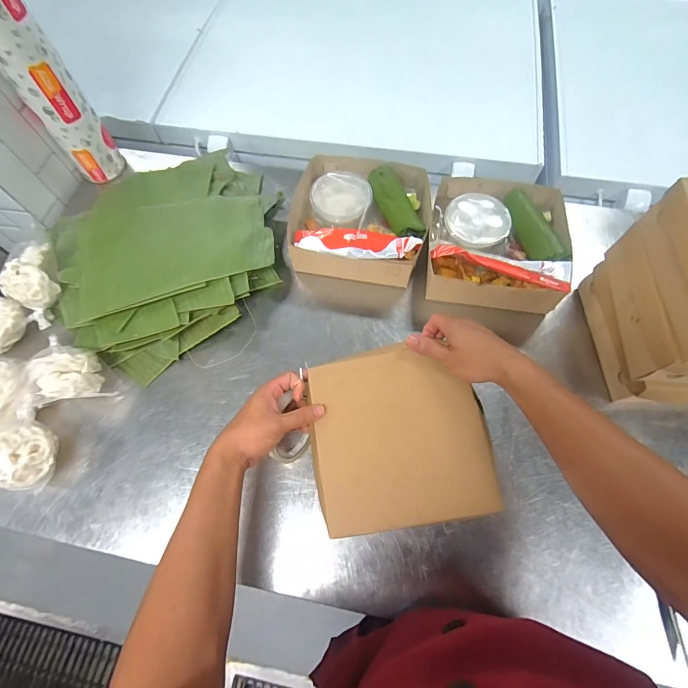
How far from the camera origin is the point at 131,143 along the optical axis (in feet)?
2.847

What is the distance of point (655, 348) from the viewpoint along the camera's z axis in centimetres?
43.3

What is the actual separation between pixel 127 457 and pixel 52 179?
0.557 meters

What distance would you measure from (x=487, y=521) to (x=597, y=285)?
0.378 metres

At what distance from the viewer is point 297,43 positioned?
105.5 centimetres

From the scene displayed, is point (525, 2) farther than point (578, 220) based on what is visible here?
Yes

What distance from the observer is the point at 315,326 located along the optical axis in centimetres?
58.6

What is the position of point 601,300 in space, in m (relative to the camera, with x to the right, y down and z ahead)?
(0.379, -0.064, 0.539)

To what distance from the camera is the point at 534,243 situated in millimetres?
569

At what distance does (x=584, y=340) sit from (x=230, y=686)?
1.384 metres

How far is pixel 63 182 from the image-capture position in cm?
71.1

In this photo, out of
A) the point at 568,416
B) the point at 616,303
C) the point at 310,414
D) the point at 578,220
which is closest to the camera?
the point at 568,416

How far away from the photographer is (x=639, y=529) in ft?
1.023

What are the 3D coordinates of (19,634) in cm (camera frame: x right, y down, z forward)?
(-103.7, 93.0, 117.0)

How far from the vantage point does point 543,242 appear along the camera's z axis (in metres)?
0.558

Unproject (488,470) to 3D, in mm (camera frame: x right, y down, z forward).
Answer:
(164, 144, 415)

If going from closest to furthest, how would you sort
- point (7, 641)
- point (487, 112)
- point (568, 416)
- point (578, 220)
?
point (568, 416) < point (578, 220) < point (487, 112) < point (7, 641)

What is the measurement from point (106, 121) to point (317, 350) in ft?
2.475

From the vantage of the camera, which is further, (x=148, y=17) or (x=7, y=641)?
(x=7, y=641)

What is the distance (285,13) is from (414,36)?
383 millimetres

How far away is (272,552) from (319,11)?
4.604ft

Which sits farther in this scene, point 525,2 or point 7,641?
point 7,641

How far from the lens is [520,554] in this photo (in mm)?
455
